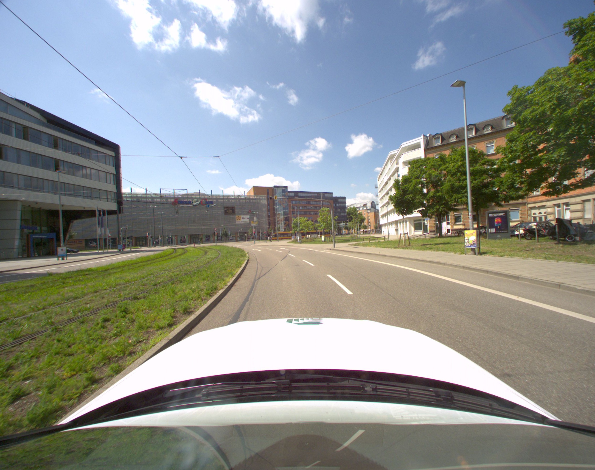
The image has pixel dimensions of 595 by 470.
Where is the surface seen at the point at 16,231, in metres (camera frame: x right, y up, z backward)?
(-40.82, 0.27, -31.85)

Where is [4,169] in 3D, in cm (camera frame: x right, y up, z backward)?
(-4072, 870, -3056)

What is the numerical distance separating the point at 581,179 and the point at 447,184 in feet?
29.8

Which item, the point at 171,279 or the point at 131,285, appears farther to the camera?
the point at 171,279

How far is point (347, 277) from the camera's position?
801 cm

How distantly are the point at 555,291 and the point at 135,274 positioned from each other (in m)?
14.8

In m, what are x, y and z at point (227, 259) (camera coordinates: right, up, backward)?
(-5.28, -1.82, -15.93)

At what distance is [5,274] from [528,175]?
3228 cm

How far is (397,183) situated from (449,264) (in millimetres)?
11129

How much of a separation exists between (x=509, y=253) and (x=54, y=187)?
5630cm

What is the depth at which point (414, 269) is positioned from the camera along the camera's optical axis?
355 inches

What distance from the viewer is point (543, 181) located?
491 inches

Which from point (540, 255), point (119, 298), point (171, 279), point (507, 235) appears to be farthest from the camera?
point (507, 235)

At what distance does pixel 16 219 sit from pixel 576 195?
74052 mm

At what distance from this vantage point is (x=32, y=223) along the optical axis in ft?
124

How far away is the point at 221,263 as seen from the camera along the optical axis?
503 inches

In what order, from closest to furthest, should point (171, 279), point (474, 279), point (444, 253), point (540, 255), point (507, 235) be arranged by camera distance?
point (474, 279) → point (171, 279) → point (540, 255) → point (444, 253) → point (507, 235)

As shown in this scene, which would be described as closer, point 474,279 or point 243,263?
point 474,279

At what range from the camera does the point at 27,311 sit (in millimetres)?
4966

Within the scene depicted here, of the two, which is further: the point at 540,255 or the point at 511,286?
the point at 540,255

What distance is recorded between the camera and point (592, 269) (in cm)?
648

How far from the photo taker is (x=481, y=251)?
11495mm

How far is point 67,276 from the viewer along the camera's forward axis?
10937 mm
